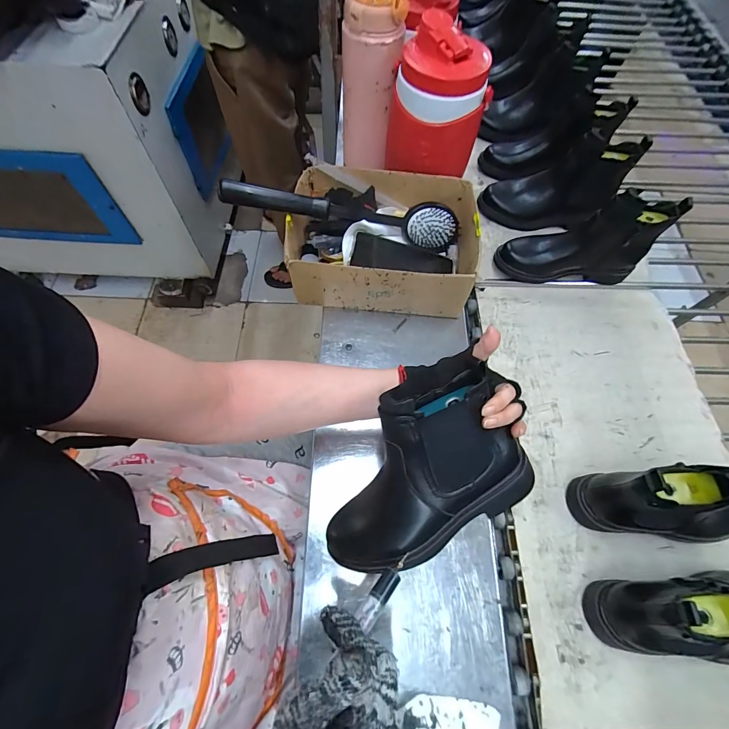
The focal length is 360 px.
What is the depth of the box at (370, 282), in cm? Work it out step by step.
Endpoints: (283, 243), (480, 243)
Real size ≈ 31.1 cm
Apparent size = 480 - 283 = 197 px
Distance from the camera = focal length · real size / apparent size = 360 · 31.1 / 197 = 56.8 cm
